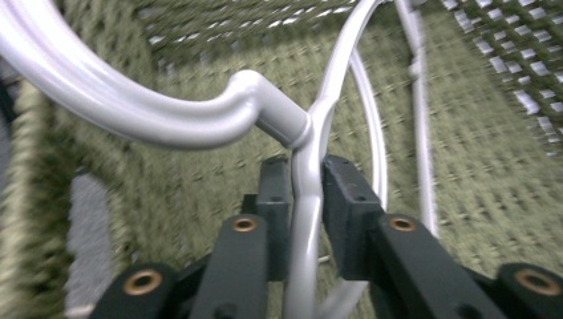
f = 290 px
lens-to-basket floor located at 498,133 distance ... 7.6 in
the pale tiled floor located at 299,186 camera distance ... no pale tiled floor in view
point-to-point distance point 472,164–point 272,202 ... 6.6 in
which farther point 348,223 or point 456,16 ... point 456,16
